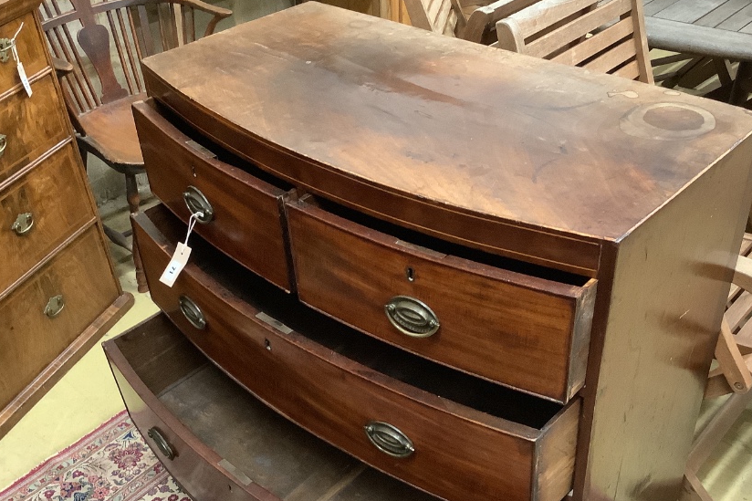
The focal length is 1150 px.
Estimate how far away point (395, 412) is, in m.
1.67
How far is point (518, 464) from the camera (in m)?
1.58
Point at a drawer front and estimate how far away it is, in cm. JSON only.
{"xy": [376, 405], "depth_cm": 169.3}
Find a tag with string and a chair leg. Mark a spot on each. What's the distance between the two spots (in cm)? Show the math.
Tag with string: at (180, 254), depth ≈ 190.9 cm
Chair leg: at (136, 249), depth ≈ 288.3 cm
Difference in the image plane ≈ 29.3 cm
Depth difference = 288.3 - 190.9 = 97.4 cm
Distance = √(difference in the image plane² + depth difference²) = √(29.3² + 97.4²) = 101.7 cm
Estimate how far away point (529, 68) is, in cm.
183.2
